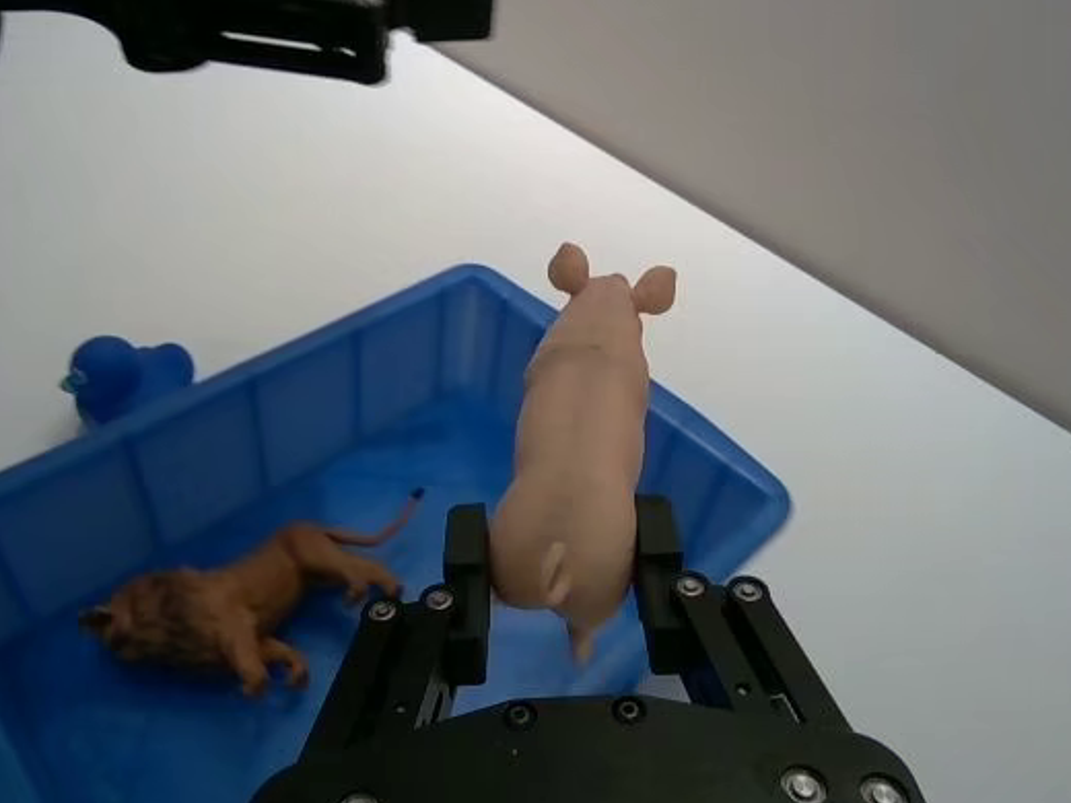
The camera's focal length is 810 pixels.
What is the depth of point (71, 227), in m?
0.465
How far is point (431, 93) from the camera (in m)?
0.639
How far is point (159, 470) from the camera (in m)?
0.289
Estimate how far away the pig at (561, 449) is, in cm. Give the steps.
Actual span ~ 2.6 cm
Endpoints: (518, 439), (638, 467)
Span in pixels = sqrt((638 - 518)**2 + (467 - 439)**2) = 123 px
Depth = focal length * actual span / span in pixels = 810 * 2.6 / 123 = 17.1 cm
